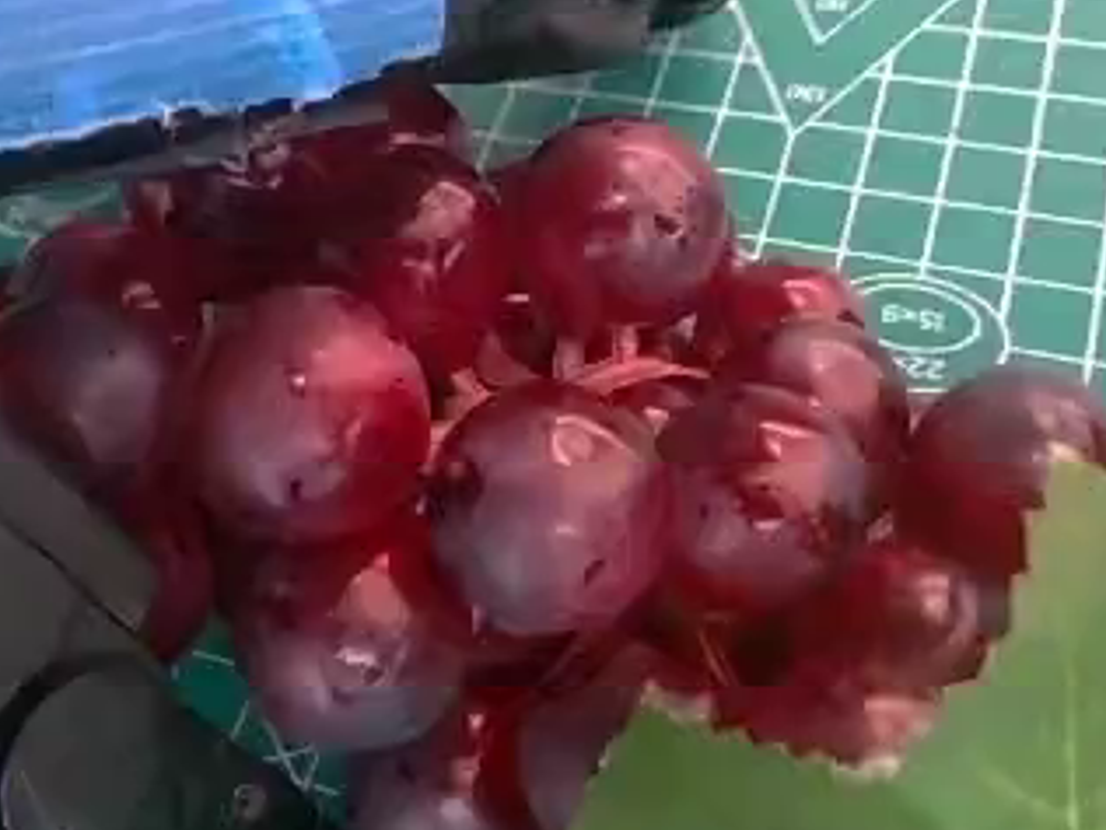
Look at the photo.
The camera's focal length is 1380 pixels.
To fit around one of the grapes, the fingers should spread 18mm.
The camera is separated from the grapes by 108mm.
